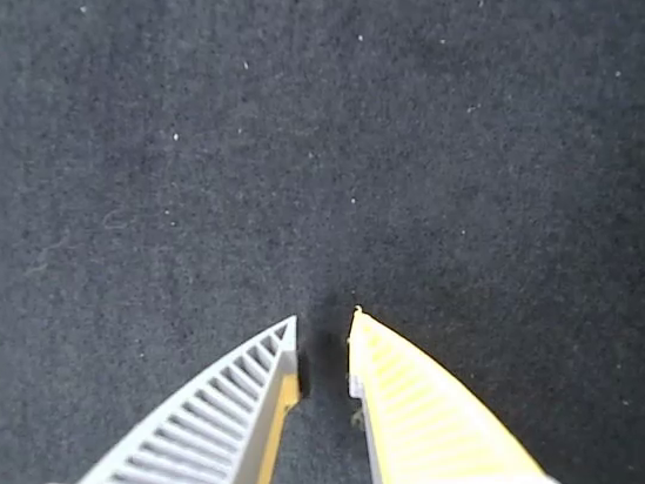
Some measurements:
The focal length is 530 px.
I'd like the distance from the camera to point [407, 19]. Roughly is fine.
approx. 12 centimetres

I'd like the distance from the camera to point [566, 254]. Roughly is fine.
approx. 11 centimetres

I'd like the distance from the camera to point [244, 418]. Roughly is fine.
approx. 9 centimetres

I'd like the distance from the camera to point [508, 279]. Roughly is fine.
approx. 12 centimetres

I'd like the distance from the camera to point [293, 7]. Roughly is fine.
approx. 12 centimetres

